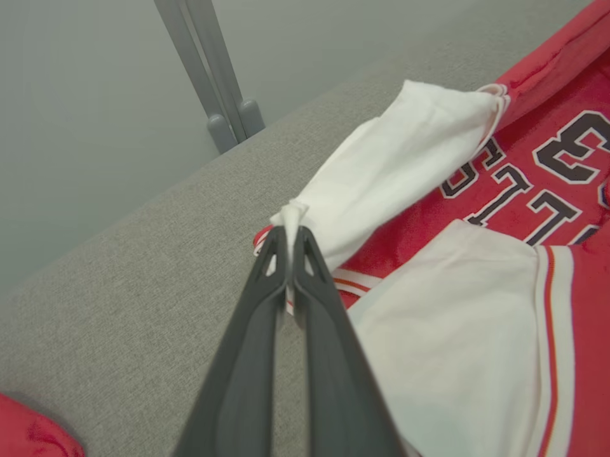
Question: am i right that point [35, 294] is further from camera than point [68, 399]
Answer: yep

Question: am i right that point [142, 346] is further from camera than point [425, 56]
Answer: nope

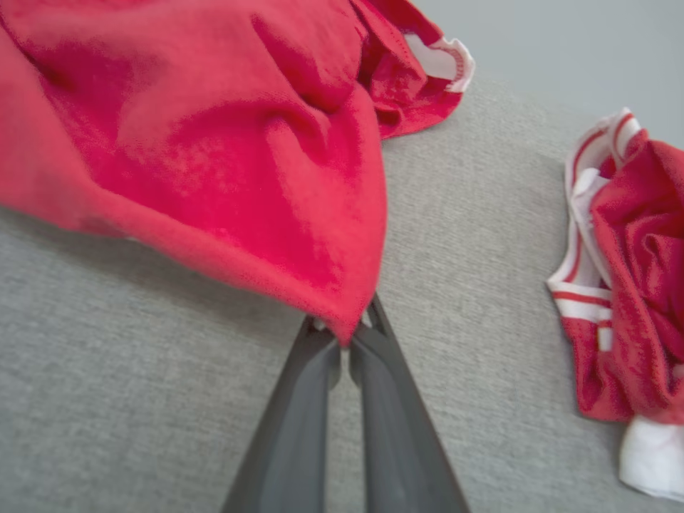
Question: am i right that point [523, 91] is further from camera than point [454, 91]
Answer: yep

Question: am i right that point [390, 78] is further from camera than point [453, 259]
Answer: yep

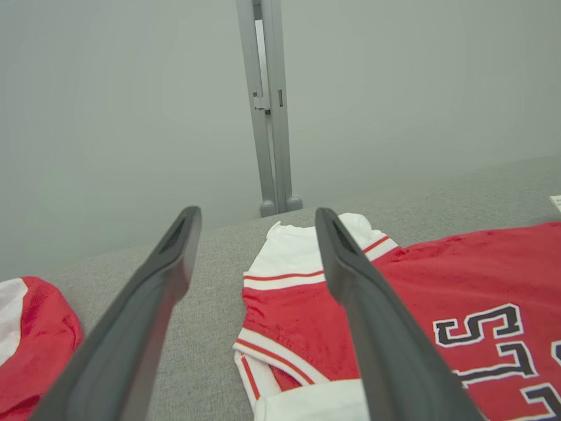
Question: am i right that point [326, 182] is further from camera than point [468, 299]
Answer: yep

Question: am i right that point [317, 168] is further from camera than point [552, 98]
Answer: nope

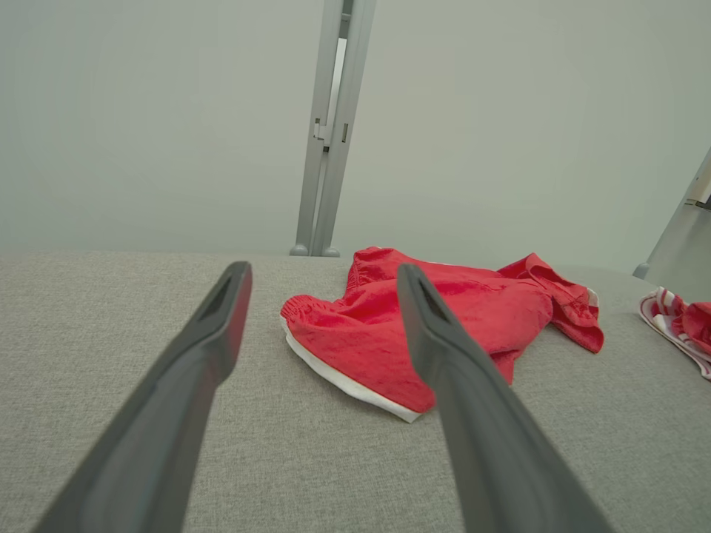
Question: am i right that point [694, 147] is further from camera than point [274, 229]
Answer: yep

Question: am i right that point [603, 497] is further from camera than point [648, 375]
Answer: nope

